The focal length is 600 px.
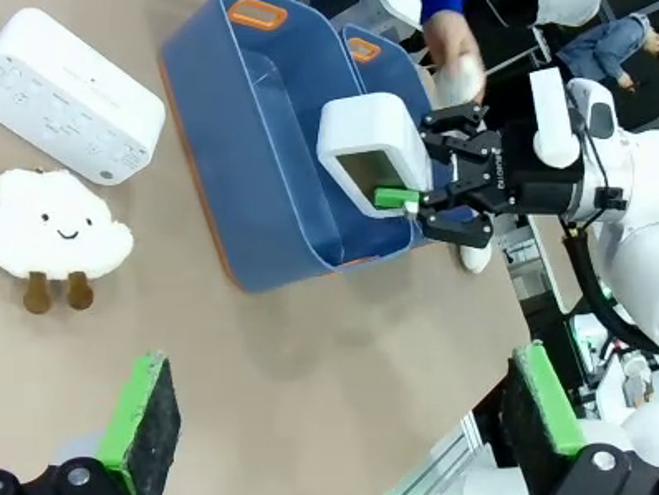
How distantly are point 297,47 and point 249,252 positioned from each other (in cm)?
28.2

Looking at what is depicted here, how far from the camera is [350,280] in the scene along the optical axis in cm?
67.9

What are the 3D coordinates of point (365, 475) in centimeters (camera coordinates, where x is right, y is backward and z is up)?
(3.5, -57.9, -23.1)

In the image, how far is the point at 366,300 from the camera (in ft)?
2.279

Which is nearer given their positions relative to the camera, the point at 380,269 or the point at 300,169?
the point at 300,169

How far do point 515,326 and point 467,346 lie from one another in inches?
9.21

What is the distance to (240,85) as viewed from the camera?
0.478 meters

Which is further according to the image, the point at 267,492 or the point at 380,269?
the point at 380,269

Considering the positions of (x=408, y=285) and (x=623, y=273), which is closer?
(x=623, y=273)

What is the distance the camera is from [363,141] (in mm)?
456

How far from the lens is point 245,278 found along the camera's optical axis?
1.692 feet

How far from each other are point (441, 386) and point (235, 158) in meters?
0.436

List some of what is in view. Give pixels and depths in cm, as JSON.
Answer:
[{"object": "held clock", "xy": [375, 151], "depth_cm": 46.3}, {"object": "basket", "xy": [247, 148], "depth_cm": 48.4}]

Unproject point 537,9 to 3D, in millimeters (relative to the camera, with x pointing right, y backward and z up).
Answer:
(1042, -2723, 1185)

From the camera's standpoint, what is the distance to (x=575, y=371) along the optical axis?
191.2 cm

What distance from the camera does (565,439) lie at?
0.106m

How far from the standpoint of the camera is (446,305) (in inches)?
33.70

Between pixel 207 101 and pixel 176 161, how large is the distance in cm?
5.9
